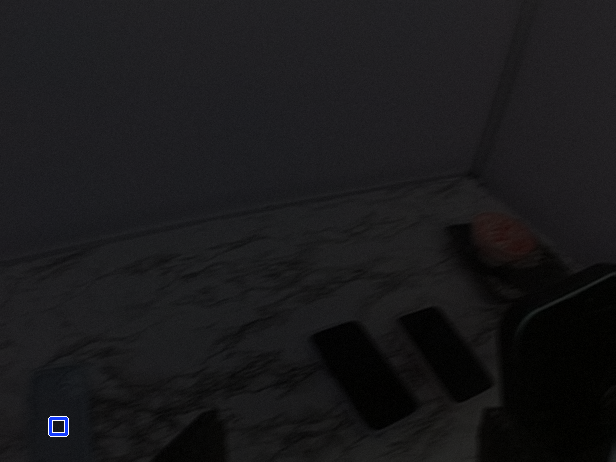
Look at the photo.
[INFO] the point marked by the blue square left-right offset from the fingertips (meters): left by 0.313
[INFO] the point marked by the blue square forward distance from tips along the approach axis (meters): 0.131
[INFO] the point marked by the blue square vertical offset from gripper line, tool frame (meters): down by 0.237
